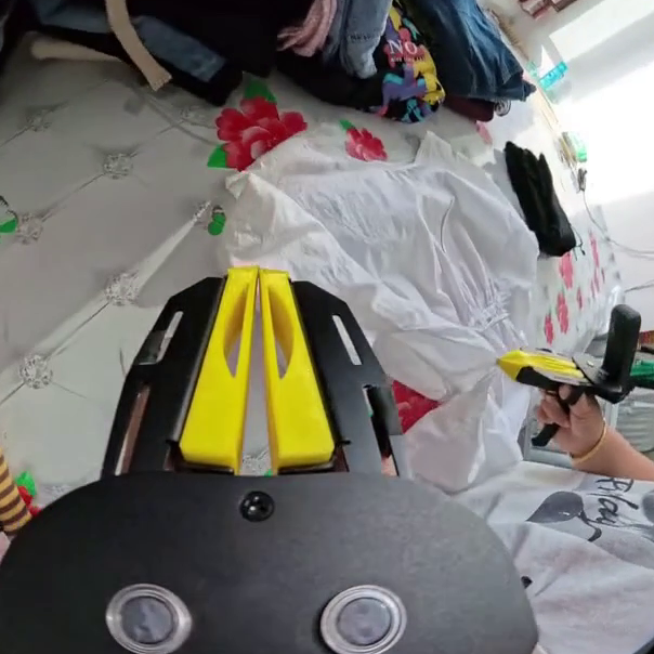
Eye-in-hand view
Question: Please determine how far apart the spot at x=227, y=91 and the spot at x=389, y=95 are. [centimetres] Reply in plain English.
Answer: Going straight from the spot at x=227, y=91 to the spot at x=389, y=95 covers 23.3 cm.

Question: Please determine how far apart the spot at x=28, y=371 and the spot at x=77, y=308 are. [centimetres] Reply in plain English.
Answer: Going straight from the spot at x=28, y=371 to the spot at x=77, y=308 covers 7.6 cm.

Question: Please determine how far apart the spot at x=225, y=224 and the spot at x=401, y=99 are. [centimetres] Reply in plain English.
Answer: Going straight from the spot at x=225, y=224 to the spot at x=401, y=99 covers 32.3 cm.

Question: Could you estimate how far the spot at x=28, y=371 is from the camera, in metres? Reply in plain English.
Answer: The z-distance from the camera to the spot at x=28, y=371 is 0.179 m.

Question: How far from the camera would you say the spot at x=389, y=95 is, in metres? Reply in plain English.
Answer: From where the picture was taken, the spot at x=389, y=95 is about 0.352 m away.

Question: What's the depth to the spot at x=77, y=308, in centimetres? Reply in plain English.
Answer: The range from the camera to the spot at x=77, y=308 is 20.5 cm.

